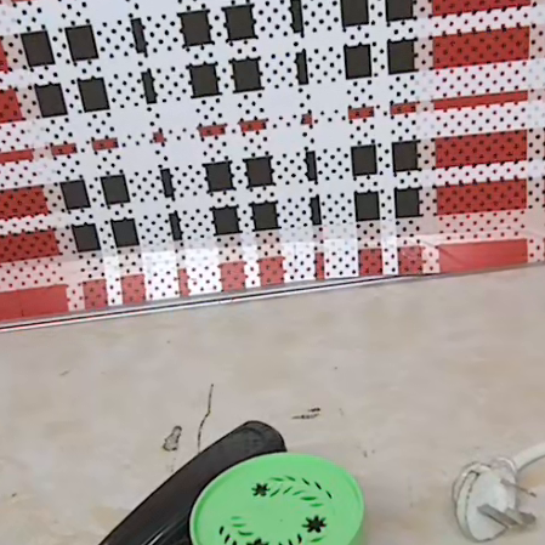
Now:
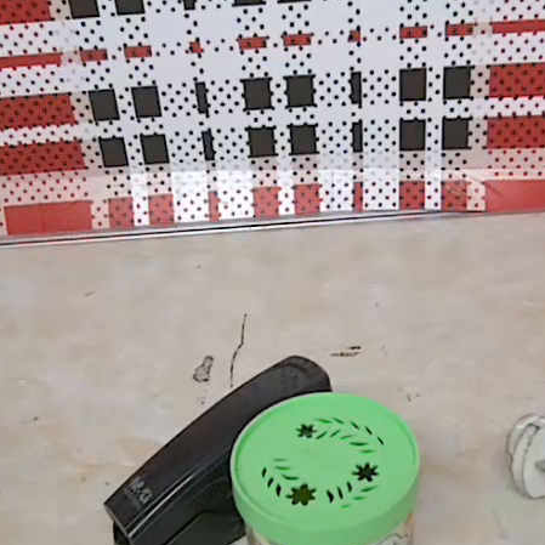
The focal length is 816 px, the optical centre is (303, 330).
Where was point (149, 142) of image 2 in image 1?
[120, 226]
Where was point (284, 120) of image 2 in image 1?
[246, 199]
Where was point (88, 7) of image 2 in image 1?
[56, 107]
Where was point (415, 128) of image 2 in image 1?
[369, 199]
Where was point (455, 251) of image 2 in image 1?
[411, 313]
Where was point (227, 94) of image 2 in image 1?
[191, 178]
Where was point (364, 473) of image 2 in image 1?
[313, 525]
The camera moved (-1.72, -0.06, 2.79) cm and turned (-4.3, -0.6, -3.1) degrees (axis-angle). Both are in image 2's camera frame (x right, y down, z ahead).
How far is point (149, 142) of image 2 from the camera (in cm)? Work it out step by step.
In image 1: (120, 226)
Lens distortion: small, but non-square pixels can throw off triangulation
Depth by eye ≈ 59.6 cm
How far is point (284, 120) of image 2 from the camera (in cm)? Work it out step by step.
In image 1: (246, 199)
Lens distortion: small, but non-square pixels can throw off triangulation
Depth by eye ≈ 58.7 cm
